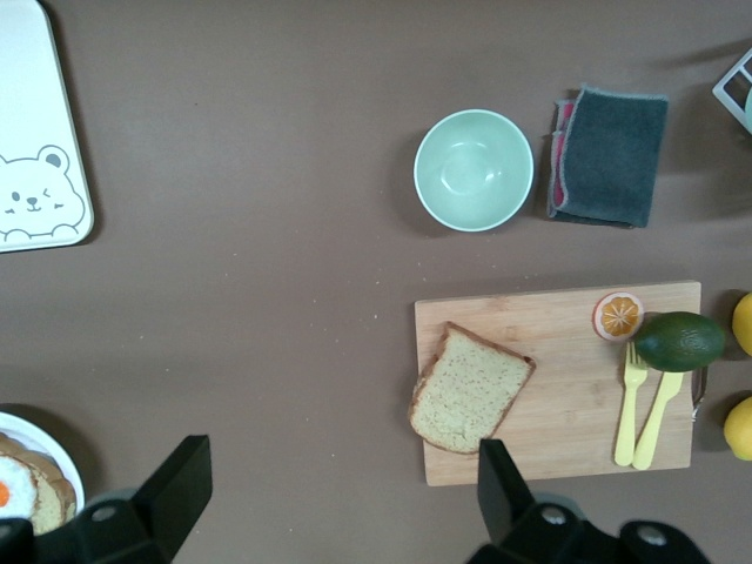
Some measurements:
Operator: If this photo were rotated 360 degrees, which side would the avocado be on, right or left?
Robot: Right
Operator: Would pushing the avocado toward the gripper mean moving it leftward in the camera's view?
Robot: Yes
